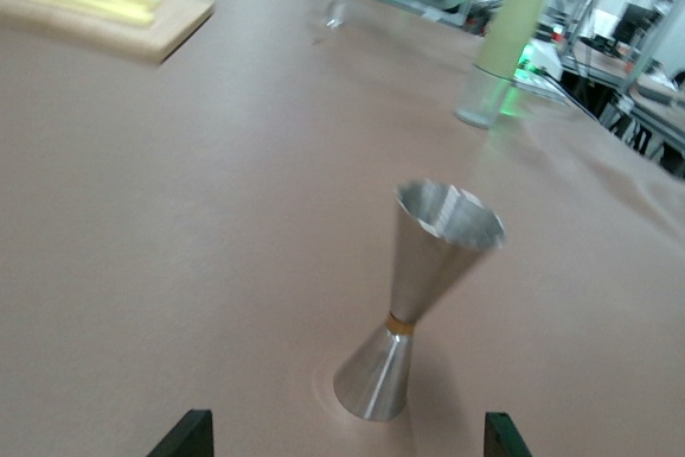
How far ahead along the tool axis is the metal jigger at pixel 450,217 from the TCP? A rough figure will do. 0.04m.
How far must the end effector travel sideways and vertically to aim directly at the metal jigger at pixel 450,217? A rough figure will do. Right: 0.04m, then up: 0.07m.
